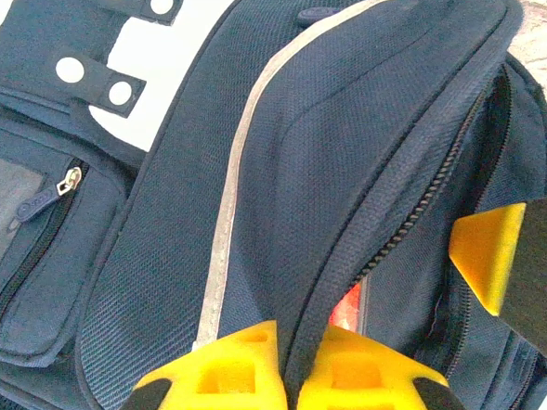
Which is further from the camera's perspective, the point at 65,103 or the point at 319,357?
the point at 65,103

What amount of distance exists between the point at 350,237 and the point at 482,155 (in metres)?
0.139

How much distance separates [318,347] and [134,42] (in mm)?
224

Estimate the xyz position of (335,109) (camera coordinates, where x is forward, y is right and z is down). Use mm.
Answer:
(100, 17, -26)

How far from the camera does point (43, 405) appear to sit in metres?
0.196

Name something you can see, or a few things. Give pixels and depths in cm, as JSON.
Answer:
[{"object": "woven navy-blue fabric backpack", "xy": [354, 166], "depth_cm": 7.9}]

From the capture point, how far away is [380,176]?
2.82 inches

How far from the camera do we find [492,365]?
168 mm

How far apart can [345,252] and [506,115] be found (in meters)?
0.147

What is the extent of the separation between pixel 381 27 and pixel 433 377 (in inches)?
4.16

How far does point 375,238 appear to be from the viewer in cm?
7.0

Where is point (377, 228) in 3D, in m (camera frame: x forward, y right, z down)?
(0.069, 0.020, 0.005)

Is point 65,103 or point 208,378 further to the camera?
point 65,103

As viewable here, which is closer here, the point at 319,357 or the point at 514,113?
the point at 319,357

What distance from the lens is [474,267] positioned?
119 mm

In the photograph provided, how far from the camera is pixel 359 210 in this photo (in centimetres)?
7.0

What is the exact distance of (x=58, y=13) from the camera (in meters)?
0.241

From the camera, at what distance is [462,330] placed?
164 mm
